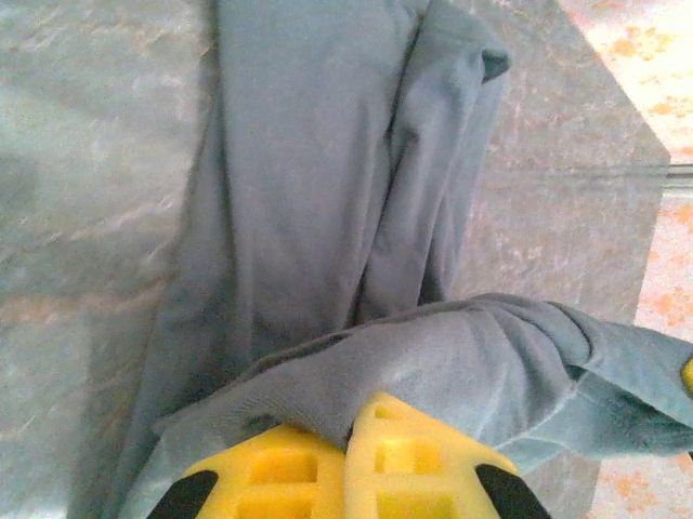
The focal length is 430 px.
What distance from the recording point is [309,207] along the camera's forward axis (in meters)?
0.234

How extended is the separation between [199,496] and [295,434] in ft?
0.068

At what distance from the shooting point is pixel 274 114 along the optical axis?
0.214 meters

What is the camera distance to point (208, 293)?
20.4 centimetres

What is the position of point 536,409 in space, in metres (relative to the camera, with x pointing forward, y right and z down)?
(0.142, 0.066, 0.050)

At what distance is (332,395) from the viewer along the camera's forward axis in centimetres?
7.9

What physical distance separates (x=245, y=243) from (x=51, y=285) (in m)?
0.082

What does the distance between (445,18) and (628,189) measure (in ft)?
1.344

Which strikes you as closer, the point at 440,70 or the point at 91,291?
the point at 91,291

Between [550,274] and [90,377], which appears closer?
[90,377]

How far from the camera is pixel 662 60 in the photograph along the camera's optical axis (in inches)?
16.52

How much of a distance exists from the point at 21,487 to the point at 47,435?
2.1 centimetres

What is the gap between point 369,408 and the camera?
0.264ft

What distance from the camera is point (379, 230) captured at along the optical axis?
262mm

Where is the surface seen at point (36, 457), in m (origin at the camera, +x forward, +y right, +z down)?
(0.170, -0.123, 0.079)

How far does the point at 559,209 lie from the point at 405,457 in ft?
1.366

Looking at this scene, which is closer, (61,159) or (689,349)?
(61,159)

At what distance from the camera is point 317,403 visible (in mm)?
77

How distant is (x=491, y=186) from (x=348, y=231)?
15.5 centimetres

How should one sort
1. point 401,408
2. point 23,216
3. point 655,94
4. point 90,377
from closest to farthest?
point 401,408, point 23,216, point 90,377, point 655,94

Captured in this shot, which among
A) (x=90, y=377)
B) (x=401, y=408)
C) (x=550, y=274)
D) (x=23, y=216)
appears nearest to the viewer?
(x=401, y=408)

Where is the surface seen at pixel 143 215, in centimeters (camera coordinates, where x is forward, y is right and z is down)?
(18.2, -8.5, -1.9)

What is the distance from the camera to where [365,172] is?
0.249 m
